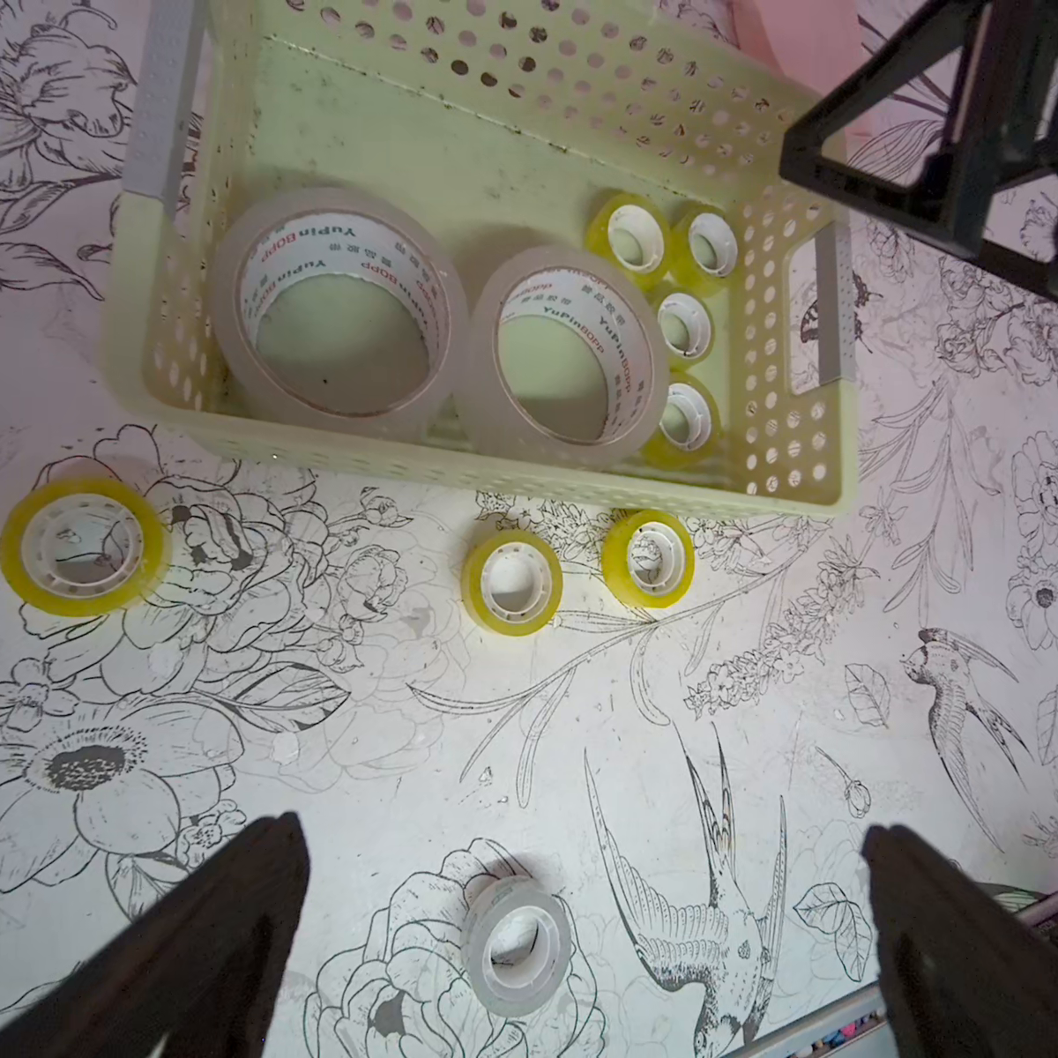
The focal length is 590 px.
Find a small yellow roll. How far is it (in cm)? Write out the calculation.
Position in the image: (644, 556)
Opposite edges: (602, 559), (694, 559)
Size in pixels = 694 − 602 = 92 px
Actual size ≈ 5.1 cm
Distance = focal length × actual size / size in pixels = 590 × 5.1 / 92 = 32.7 cm
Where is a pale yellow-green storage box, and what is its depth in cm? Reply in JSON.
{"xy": [491, 112], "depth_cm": 31.5}
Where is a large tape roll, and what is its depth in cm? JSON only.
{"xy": [309, 233], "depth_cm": 24.4}
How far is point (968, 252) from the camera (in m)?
0.142
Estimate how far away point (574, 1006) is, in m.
0.281
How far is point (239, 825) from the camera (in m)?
0.236
